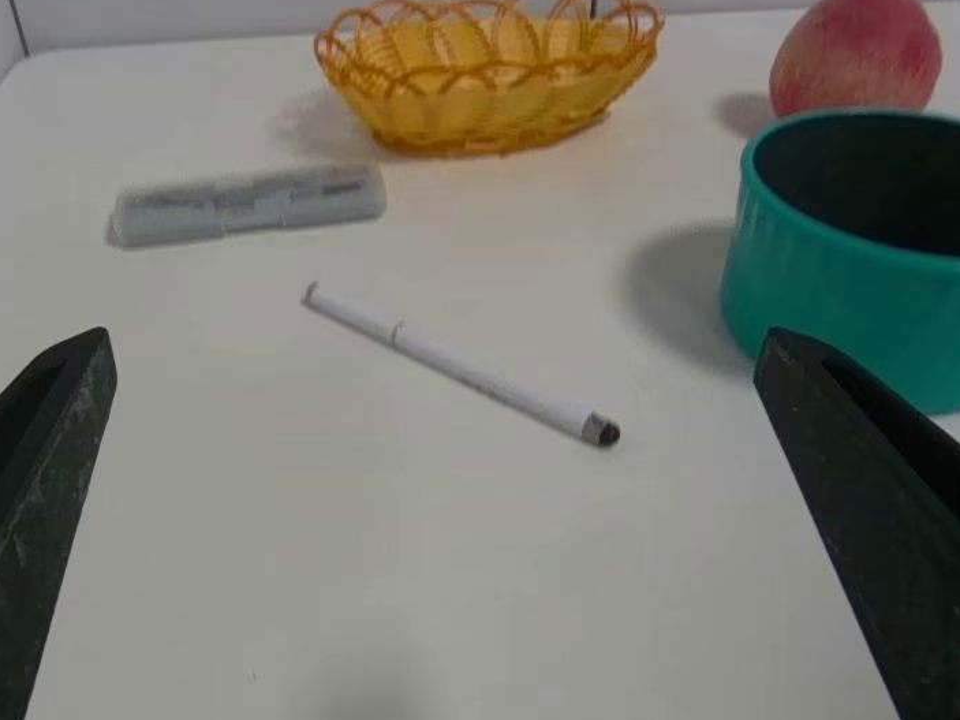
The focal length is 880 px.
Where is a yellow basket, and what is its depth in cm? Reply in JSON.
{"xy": [469, 75], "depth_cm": 42.0}
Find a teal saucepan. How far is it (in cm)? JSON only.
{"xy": [925, 226], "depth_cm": 34.7}
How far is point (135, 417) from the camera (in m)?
0.32
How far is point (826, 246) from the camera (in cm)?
27.1
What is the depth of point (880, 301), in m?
0.27
